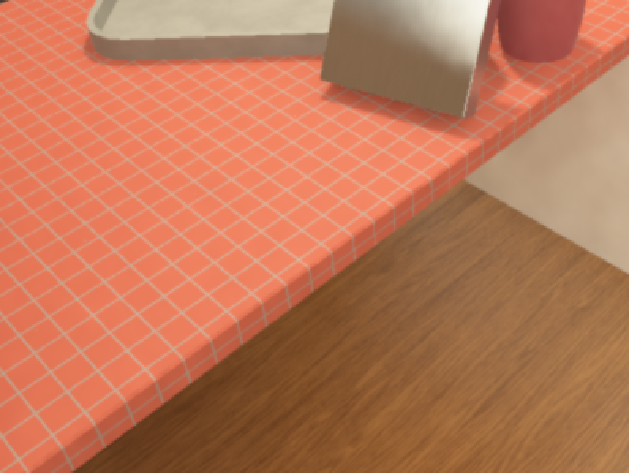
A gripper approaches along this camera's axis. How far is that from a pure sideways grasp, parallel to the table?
44°.
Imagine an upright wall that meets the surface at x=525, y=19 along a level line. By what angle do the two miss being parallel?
3°.
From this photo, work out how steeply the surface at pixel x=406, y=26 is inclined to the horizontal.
60°.
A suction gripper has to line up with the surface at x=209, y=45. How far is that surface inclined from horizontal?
88°.
